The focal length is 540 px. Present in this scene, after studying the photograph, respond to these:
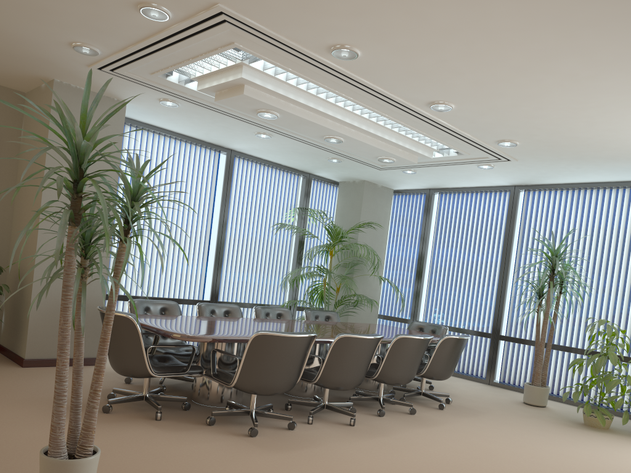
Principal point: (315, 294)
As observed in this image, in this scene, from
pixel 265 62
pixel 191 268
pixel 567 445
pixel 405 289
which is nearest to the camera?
pixel 265 62

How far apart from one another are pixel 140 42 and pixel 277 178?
452cm

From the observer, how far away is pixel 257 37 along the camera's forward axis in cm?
403

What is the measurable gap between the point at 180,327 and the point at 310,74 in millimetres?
2443

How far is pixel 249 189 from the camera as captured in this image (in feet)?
27.7

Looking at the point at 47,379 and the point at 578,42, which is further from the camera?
the point at 47,379

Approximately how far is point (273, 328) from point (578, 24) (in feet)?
11.7

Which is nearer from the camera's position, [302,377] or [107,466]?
[107,466]

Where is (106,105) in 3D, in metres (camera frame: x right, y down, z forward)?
(-2.33, -2.11, 6.06)

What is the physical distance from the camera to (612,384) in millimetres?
5924

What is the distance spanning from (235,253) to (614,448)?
5.61 m

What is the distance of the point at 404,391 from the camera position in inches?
257

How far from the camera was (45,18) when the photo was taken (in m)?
4.16

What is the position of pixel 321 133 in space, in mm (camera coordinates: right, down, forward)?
(63, -1728, 5831)

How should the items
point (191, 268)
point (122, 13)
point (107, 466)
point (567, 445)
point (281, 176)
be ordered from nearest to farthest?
point (107, 466), point (122, 13), point (567, 445), point (191, 268), point (281, 176)

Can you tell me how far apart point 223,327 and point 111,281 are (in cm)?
268

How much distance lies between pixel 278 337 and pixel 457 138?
3.31m

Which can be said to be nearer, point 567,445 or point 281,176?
point 567,445

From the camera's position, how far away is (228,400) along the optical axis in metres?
5.12

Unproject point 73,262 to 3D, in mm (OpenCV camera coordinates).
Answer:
(-1035, -138, 2319)

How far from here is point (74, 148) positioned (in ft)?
7.28

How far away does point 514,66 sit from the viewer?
4017 millimetres

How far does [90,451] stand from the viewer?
2460 mm
